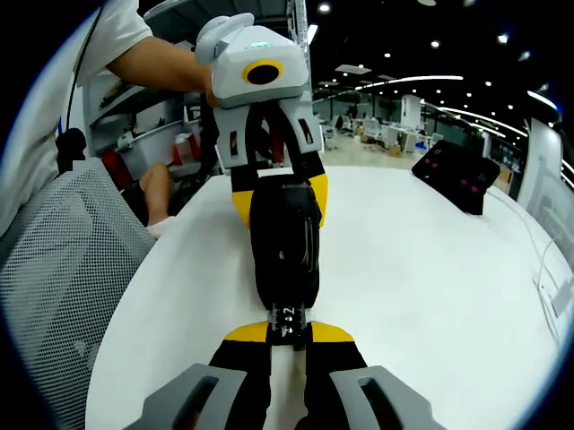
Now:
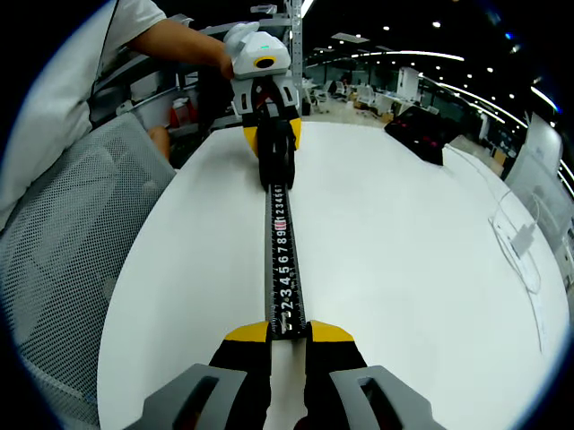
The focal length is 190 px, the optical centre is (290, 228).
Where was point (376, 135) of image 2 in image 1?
[403, 179]
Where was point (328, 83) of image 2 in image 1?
[335, 118]
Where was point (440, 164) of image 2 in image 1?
[480, 212]
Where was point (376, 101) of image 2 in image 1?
[382, 134]
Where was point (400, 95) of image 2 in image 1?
[405, 125]
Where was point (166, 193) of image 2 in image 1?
[135, 279]
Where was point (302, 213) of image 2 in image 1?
hidden
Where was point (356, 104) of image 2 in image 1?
[363, 138]
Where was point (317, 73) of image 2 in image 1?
[323, 107]
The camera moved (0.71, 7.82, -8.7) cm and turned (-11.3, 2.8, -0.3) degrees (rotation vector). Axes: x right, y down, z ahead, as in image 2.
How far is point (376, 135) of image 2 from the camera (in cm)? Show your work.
Same point in image 1: (403, 179)
Lens distortion: too large to triangulate
Depth ≈ 43.0 cm
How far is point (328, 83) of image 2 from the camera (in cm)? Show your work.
Same point in image 1: (335, 118)
Lens distortion: too large to triangulate
Depth ≈ 395.5 cm
